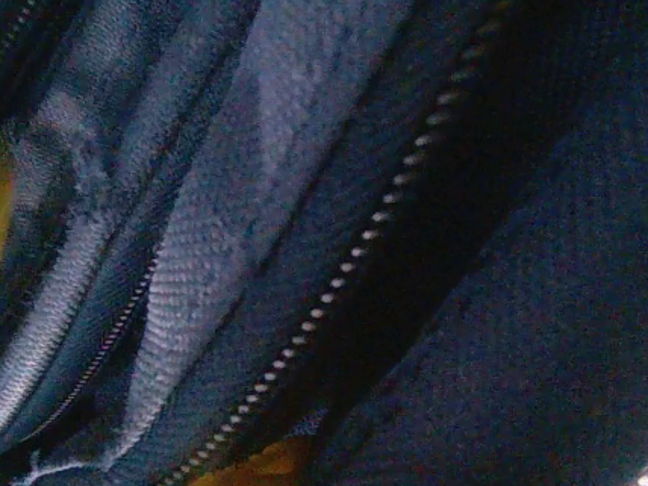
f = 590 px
The depth of the spot at pixel 47,200 is 10.0 cm.
From the spot at pixel 299,112 to the zip teeth at 356,252 it is 1.6 cm.
The depth at the spot at pixel 303,170 is 6.3 cm.
The image puts the spot at pixel 311,85 at a depth of 6.1 cm.
distance from the spot at pixel 303,170 to the spot at pixel 47,200 is roughly 5.8 cm
